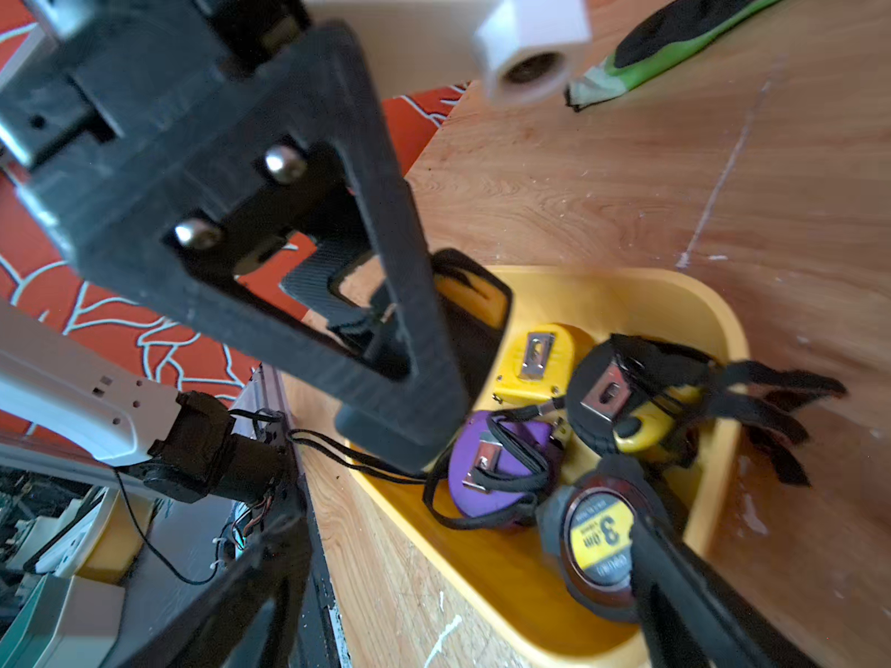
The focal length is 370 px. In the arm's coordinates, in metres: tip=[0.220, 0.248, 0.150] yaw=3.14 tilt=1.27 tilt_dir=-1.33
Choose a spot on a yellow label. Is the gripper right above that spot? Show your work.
Yellow label: pixel (599, 536)
Spot straight below the gripper: (610, 590)
Gap right in the picture ≈ 0.000 m
Gap up in the picture ≈ 0.018 m
Picture right, in the arm's axes = (cos(yaw), sin(yaw)) = (cos(3.14), sin(3.14)) = (-1.000, 0.002)
Picture up, in the arm's axes = (-sin(yaw), cos(yaw)) = (-0.002, -1.000)
Move = gap right × picture right + gap up × picture up = 0.000 × (-1.000, 0.002) + 0.018 × (-0.002, -1.000) = (0.000, -0.018) m
Goal = tip + move = (0.220, 0.248) + (0.000, -0.018) = (0.220, 0.230) m
Length of the move = √(0.000² + (-0.018)²) = 0.018 m
Lined up (within 0.02 m)? 0.018 < 0.02, so yes
